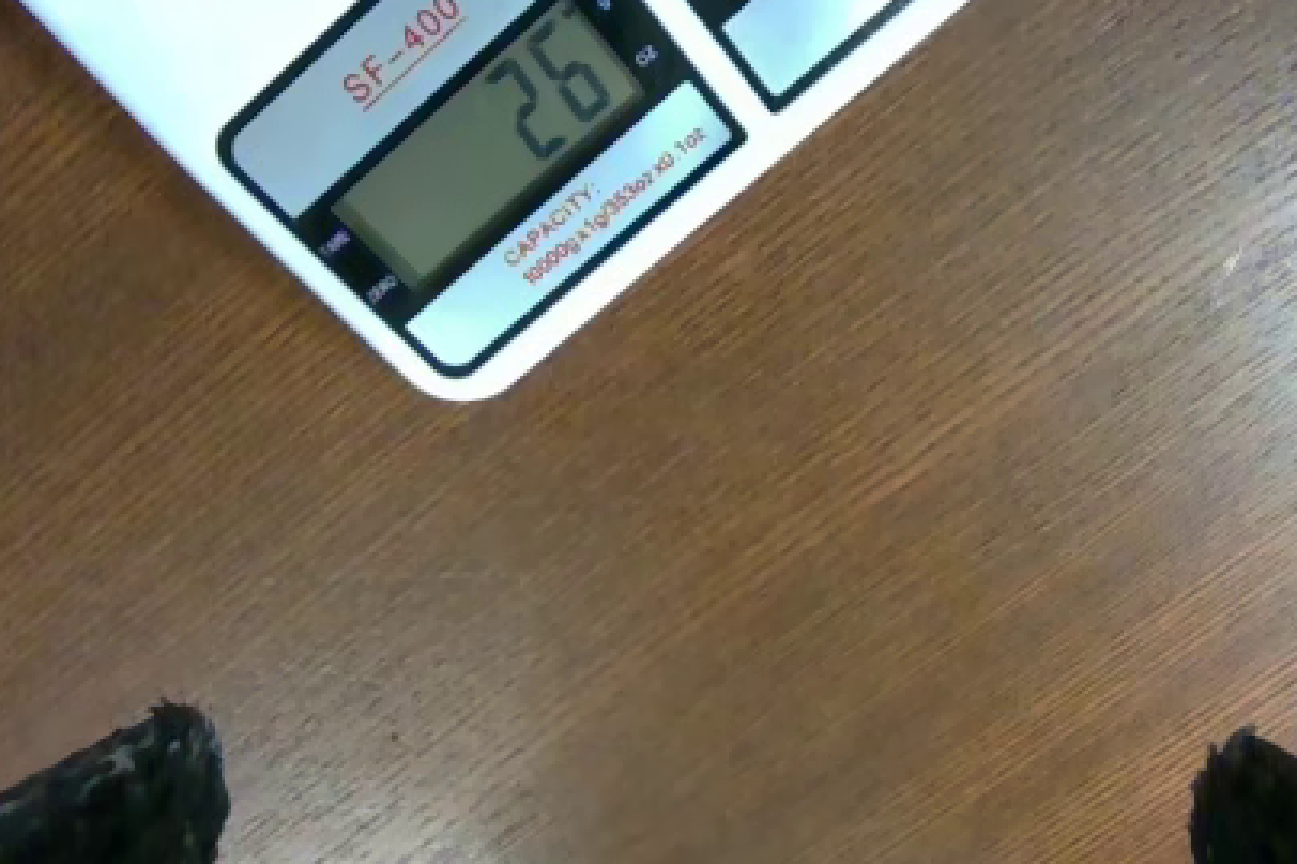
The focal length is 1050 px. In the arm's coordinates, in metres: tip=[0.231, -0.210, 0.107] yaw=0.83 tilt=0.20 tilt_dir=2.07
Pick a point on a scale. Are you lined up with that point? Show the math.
Scale: pixel (473, 46)
Going straight down, the gripper lands at: (685, 427)
Gap right in the picture ≈ -0.034 m
Gap up in the picture ≈ 0.070 m
Picture right, in the arm's axes = (cos(yaw), sin(yaw)) = (cos(0.83), sin(0.83)) = (0.675, 0.738)
Picture up, in the arm's axes = (-sin(yaw), cos(yaw)) = (-0.738, 0.675)
Move = gap right × picture right + gap up × picture up = -0.034 × (0.675, 0.738) + 0.070 × (-0.738, 0.675) = (-0.075, 0.022) m
Goal = tip + move = (0.231, -0.210) + (-0.075, 0.022) = (0.156, -0.188) m
Distance to move = √((-0.075)² + 0.022²) = 0.078 m
Lined up (within 0.02 m)? 0.078 ≥ 0.02, so no
